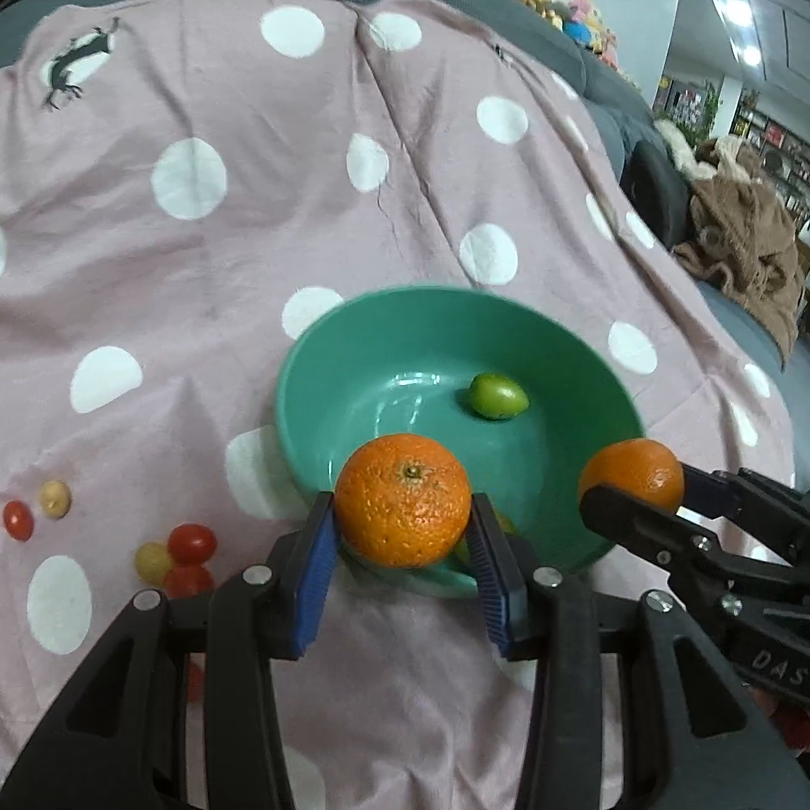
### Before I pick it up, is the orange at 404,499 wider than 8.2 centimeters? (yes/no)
No

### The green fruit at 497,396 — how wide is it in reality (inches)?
Roughly 1.7 inches

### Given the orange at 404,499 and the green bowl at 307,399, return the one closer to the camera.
The orange

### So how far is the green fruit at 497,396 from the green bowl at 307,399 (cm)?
Roughly 13.5 centimeters

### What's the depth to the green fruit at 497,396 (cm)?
Roughly 26.8 centimeters

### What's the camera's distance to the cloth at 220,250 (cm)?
Roughly 28.6 centimeters

